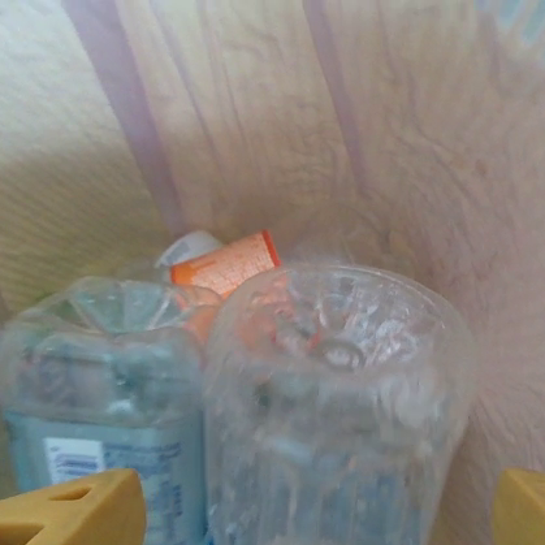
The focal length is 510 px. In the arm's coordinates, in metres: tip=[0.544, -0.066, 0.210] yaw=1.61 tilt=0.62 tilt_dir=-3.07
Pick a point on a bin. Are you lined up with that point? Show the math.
Bin: pixel (530, 150)
Where the gripper would land if it went straight down: (322, 462)
Error right in the image: about 0.048 m
Error up in the image: about 0.073 m
Image right, in the arm's axes = (cos(yaw), sin(yaw)) = (cos(1.61), sin(1.61)) = (-0.039, 0.999)
Image up, in the arm's axes = (-sin(yaw), cos(yaw)) = (-0.999, -0.039)
Move = error right * image right + error up * image up = 0.048 * (-0.039, 0.999) + 0.073 * (-0.999, -0.039) = (-0.075, 0.045) m
Goal = tip + move = (0.544, -0.066) + (-0.075, 0.045) = (0.469, -0.021) m
Length of the move = sqrt((-0.075)^2 + 0.045^2) = 0.087 m
Lined up (within 0.02 m)? 0.087 >= 0.02, so no
